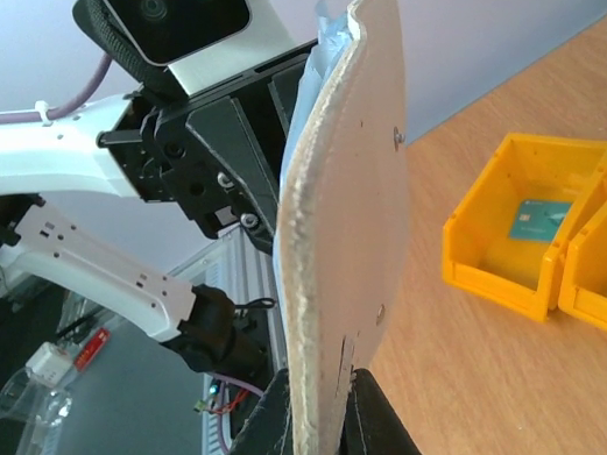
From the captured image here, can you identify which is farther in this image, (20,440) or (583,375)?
(20,440)

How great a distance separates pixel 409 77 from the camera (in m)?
0.73

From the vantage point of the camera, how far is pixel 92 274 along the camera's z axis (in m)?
0.47

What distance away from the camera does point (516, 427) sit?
1.299ft

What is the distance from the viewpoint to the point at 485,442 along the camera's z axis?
404mm

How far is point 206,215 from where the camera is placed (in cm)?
21.6

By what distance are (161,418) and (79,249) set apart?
0.34 m

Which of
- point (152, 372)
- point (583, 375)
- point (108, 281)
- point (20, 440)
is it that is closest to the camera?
point (583, 375)

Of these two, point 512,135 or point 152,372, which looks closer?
point 512,135

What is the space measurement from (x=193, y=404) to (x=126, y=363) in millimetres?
231

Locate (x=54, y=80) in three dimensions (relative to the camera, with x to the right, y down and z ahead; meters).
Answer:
(-0.351, -0.207, 0.654)

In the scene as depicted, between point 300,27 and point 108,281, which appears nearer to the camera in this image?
point 108,281

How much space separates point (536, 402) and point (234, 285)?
49.6 centimetres

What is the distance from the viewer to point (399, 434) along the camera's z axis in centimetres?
6.3

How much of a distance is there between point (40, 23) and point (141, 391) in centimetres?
55.5

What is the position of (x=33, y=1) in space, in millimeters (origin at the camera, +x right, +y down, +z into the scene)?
(-344, -288, 594)

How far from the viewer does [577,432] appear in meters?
0.37

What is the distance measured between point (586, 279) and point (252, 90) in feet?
1.21

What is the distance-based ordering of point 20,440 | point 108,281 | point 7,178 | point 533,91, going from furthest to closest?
point 20,440
point 533,91
point 108,281
point 7,178

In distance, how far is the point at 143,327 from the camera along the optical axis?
0.51m

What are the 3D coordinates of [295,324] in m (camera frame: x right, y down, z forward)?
(-0.001, 0.014, 0.065)

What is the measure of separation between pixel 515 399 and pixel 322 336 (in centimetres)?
41.9

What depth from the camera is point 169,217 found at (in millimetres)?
839
